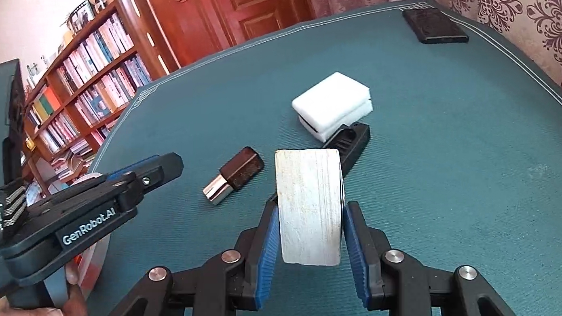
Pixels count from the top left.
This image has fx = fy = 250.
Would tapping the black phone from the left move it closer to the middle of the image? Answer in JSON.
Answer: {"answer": "no"}
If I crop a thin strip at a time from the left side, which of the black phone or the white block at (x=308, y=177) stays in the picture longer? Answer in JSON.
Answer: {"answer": "the black phone"}
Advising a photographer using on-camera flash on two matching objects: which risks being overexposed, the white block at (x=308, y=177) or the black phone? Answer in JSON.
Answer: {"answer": "the white block"}
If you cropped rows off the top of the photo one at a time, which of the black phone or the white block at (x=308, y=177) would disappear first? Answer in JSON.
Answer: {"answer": "the black phone"}
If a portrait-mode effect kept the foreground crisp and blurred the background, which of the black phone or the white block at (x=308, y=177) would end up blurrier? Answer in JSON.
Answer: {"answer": "the black phone"}
